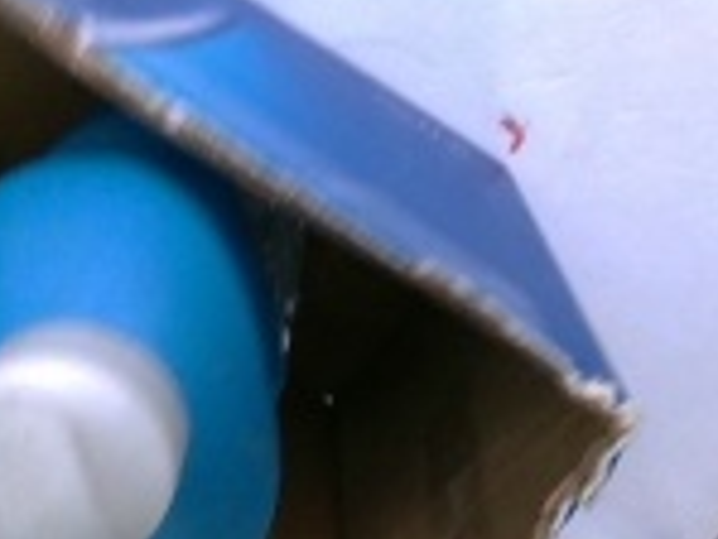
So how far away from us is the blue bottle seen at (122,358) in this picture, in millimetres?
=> 140 mm
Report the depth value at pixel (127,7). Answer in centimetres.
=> 18.8 cm
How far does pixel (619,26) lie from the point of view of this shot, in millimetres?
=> 313 mm
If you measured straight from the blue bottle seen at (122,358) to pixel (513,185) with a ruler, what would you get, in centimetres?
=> 18.9 cm
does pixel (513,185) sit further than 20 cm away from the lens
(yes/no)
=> Yes
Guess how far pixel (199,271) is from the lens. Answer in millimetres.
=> 159 mm
